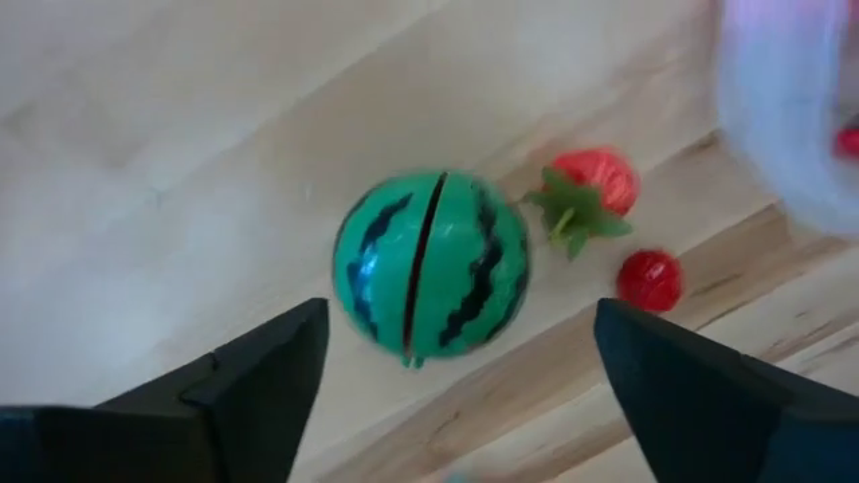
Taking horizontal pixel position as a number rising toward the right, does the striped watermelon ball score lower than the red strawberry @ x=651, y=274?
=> yes
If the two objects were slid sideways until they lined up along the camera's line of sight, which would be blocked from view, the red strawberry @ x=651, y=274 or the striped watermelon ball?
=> the red strawberry
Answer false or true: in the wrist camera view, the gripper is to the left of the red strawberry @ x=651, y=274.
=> true
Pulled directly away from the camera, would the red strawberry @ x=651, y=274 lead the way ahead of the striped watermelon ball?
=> yes
